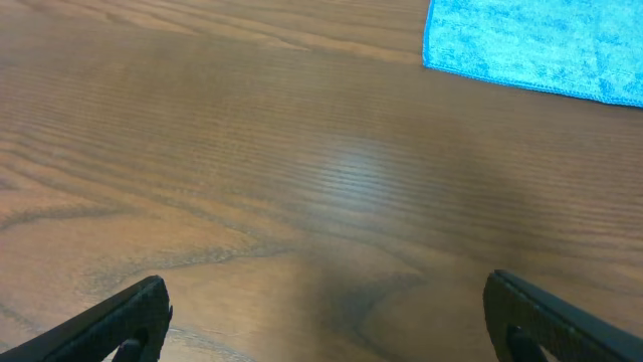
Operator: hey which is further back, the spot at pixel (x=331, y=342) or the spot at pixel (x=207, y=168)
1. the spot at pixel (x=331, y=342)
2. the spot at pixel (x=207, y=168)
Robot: 2
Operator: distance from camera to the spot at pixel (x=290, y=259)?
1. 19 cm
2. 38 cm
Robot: 1
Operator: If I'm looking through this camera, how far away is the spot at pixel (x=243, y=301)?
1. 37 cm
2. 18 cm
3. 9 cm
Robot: 2
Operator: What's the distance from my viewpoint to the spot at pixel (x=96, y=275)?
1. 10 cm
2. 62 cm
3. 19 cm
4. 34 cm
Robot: 3
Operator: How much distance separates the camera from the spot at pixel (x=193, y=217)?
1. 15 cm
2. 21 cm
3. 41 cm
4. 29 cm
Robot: 2
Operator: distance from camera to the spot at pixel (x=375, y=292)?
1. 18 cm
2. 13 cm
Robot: 1
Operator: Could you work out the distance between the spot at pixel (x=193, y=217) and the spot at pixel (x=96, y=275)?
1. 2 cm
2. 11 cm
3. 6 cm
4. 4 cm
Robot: 3
